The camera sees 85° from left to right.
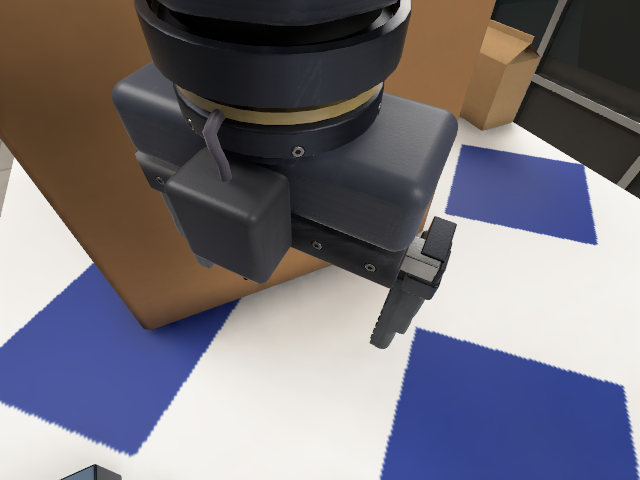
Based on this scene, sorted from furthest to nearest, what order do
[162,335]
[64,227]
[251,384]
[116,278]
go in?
[64,227], [162,335], [251,384], [116,278]

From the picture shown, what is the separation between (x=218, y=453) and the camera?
341 mm

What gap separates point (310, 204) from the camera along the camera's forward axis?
0.11 meters

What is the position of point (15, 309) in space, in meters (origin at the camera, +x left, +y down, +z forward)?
(0.393, 0.090, 0.449)

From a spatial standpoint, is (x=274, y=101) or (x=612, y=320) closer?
(x=274, y=101)

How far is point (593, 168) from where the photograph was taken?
1.93 meters

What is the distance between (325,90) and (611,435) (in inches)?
18.36

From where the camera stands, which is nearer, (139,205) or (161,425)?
(139,205)

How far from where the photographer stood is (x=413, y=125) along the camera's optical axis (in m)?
0.11

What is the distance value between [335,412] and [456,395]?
13.4 centimetres

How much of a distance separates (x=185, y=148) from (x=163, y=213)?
227 millimetres

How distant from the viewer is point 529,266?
1.647ft

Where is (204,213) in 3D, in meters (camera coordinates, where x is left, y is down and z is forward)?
(0.033, -0.008, 0.099)

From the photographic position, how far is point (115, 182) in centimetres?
28.2

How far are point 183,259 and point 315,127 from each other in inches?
12.57

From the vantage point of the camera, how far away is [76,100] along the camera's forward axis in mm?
233

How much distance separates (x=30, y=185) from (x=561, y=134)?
2.44m

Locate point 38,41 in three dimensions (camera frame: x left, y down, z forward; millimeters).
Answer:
(166, -117, 205)

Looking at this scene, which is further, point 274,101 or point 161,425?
point 161,425

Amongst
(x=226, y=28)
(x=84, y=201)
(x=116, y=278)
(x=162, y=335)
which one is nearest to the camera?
(x=226, y=28)

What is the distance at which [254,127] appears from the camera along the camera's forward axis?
88 millimetres

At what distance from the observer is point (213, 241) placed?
110 mm

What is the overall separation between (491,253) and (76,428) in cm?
55.7
